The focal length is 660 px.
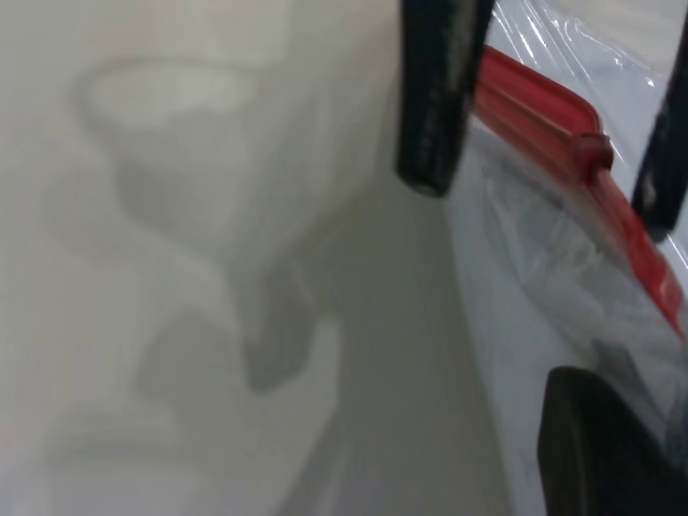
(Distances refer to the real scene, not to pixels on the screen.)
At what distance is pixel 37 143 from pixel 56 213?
0.098 ft

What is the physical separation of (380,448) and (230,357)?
5.8cm

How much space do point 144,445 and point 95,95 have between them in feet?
0.447

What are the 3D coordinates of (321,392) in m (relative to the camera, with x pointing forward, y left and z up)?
(0.222, 0.010, -0.043)

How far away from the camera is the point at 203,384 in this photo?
21.1 cm

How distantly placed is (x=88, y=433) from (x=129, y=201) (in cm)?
8.3

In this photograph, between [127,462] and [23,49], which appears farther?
[23,49]

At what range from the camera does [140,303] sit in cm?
21.8

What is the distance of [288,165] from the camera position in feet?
0.868

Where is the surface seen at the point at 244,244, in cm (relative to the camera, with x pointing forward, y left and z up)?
(24.1, 3.9, 0.8)

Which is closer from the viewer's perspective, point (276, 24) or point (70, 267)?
point (70, 267)

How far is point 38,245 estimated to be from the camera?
219 mm

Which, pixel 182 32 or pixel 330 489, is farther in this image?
pixel 182 32

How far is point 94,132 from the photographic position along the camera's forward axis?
0.245 meters

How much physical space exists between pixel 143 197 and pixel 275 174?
5.1 centimetres

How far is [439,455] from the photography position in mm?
223

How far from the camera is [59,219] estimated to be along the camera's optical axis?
22.5cm

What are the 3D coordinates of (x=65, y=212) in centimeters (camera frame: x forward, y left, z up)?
(22.7, 9.8, 1.8)

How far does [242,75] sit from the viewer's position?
0.919 feet

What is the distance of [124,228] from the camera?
0.755ft

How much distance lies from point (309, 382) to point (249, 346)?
23 millimetres
